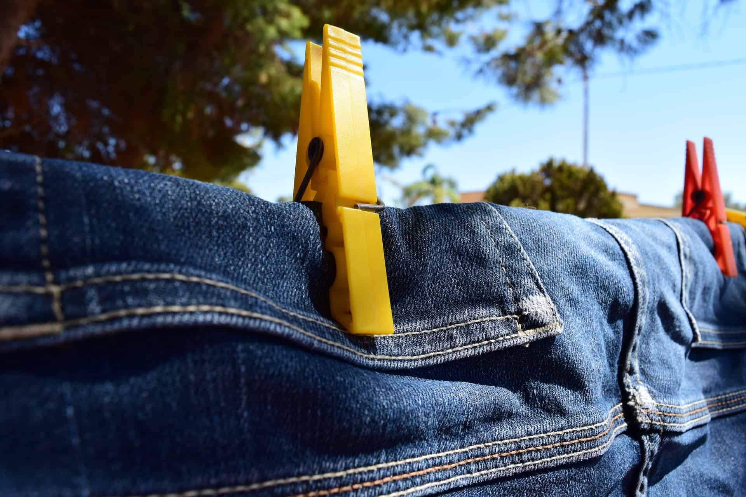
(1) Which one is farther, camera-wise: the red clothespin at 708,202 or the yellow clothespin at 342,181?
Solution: the red clothespin
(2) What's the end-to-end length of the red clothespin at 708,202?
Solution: about 6.5 cm
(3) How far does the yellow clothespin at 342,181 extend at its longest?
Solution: about 7.9 cm
